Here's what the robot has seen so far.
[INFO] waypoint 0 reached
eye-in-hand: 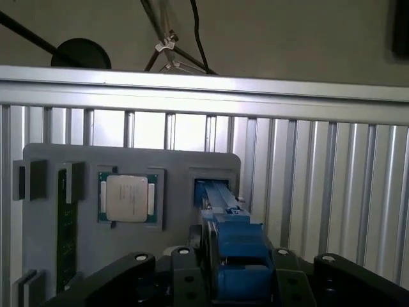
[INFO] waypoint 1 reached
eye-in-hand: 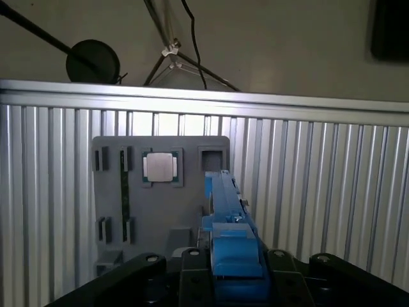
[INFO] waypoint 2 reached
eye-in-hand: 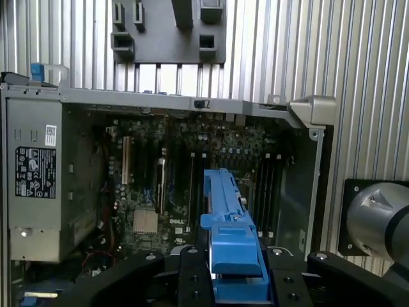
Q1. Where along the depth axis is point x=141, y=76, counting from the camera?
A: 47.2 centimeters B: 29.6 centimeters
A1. A

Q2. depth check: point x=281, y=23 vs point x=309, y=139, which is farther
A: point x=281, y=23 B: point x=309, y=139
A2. A

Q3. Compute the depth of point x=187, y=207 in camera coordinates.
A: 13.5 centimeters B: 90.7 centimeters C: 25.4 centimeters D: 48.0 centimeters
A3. D

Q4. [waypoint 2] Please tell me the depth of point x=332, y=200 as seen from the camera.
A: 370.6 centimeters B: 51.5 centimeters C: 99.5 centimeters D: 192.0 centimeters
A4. B

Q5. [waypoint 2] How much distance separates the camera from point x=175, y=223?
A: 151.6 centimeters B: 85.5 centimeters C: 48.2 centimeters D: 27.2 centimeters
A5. C

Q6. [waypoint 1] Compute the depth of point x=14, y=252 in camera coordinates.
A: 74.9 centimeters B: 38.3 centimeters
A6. B

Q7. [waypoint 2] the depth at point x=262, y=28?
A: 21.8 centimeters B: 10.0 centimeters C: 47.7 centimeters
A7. C

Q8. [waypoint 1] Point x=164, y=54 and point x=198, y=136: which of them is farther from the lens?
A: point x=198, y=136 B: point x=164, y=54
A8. B

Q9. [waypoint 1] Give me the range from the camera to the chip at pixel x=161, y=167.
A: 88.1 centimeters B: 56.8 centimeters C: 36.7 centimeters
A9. C

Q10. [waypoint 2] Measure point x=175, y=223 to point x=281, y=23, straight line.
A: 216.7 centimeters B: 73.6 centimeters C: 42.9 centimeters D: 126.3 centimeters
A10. C

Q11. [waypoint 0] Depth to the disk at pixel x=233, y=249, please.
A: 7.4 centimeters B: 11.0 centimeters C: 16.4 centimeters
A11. B

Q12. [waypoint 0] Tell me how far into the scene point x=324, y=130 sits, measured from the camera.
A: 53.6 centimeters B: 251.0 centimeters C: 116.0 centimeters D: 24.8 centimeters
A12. D

